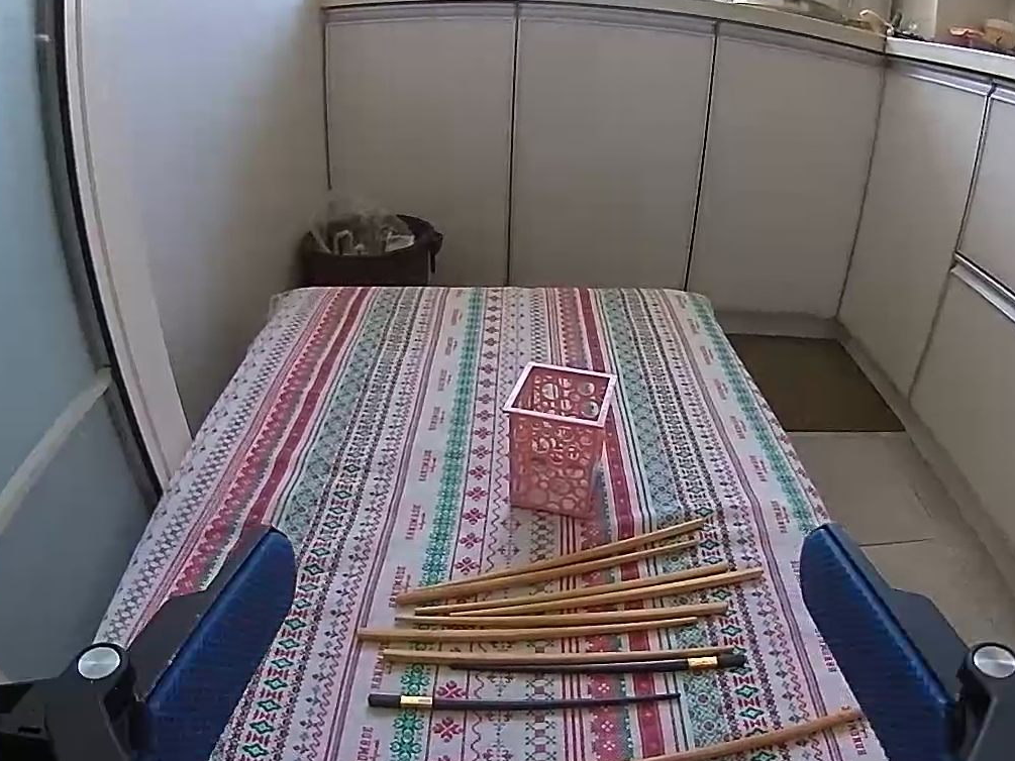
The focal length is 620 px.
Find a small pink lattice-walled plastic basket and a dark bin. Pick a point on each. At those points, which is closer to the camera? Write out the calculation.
Small pink lattice-walled plastic basket: at (537, 431), depth ≈ 47.9 cm
Dark bin: at (413, 262), depth ≈ 112.8 cm
Comparison: 47.9 < 112.8
Closer: small pink lattice-walled plastic basket
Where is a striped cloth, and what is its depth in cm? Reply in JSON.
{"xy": [358, 426], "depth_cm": 60.1}
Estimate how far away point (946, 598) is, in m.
0.782
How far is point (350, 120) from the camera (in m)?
1.201
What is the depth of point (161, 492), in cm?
49.0
